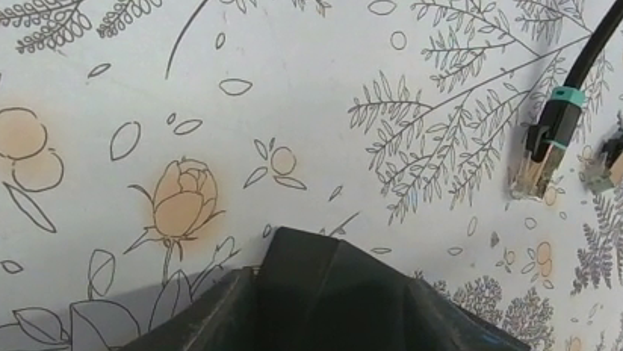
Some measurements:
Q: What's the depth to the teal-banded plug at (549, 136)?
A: about 0.214 metres
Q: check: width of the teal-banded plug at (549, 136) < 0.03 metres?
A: yes
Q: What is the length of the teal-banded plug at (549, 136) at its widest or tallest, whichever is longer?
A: about 0.044 metres
